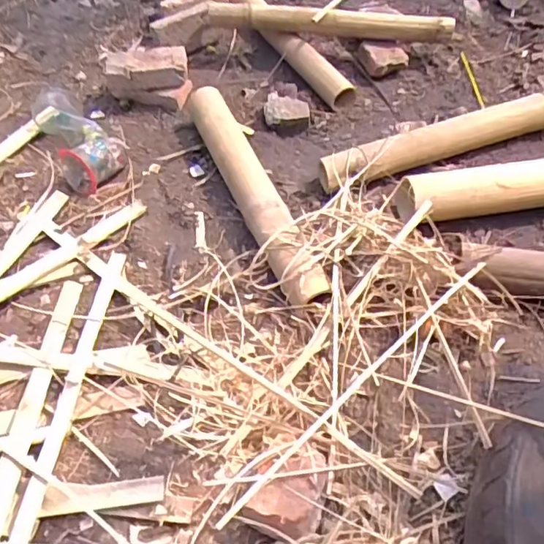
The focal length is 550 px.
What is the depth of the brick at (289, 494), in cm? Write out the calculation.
Opposite edges: (324, 456), (259, 523)
Actual size ≈ 12.0 cm
Size in the image = sqrt((324 - 259)^2 + (523 - 456)^2) = 93 px
Depth = focal length * actual size / size in the image = 550 * 12.0 / 93 = 71.0 cm
